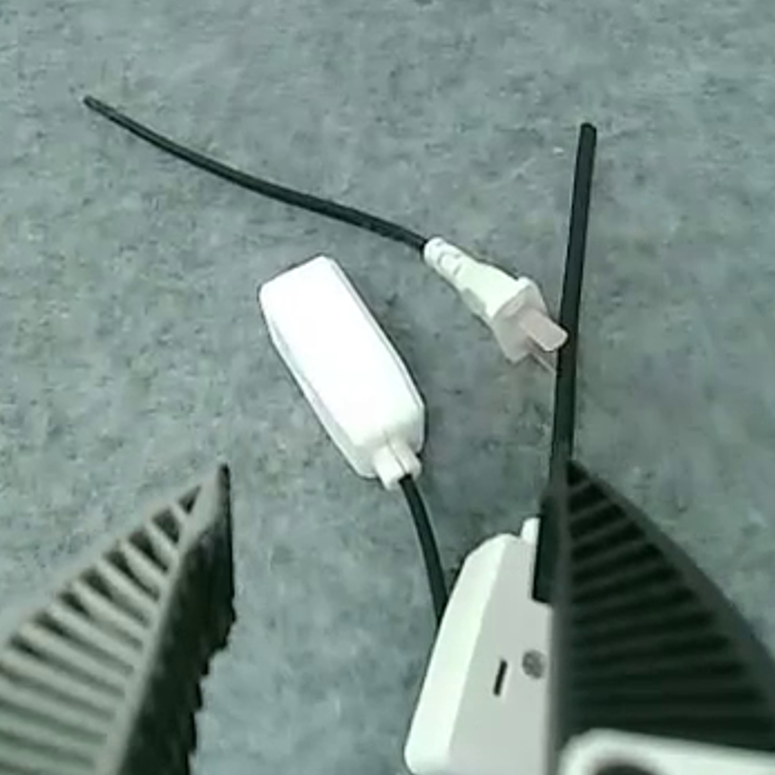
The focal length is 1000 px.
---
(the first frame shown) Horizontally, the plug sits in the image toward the right.
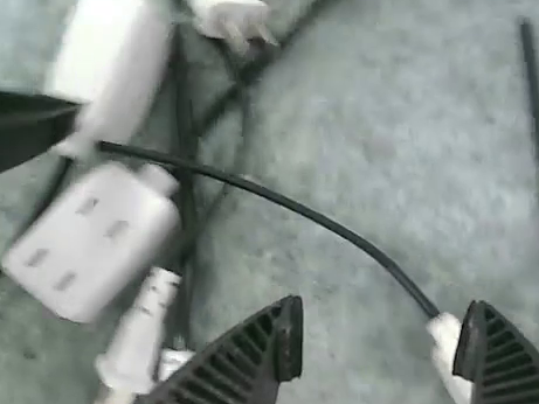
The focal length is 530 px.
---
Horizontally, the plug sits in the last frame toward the left.
